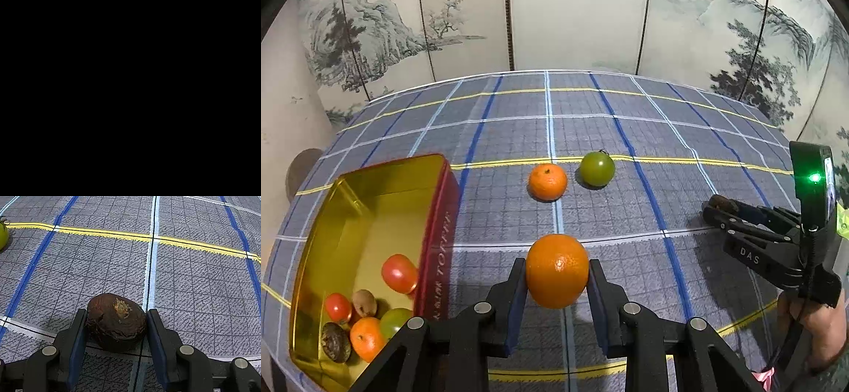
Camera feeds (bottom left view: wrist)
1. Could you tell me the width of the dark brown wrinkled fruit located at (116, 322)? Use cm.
3.5cm
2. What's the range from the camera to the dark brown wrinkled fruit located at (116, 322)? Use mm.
101mm
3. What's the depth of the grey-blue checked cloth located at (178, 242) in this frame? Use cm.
17.6cm
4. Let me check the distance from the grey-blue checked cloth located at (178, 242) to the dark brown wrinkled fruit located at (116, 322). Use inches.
4.4in
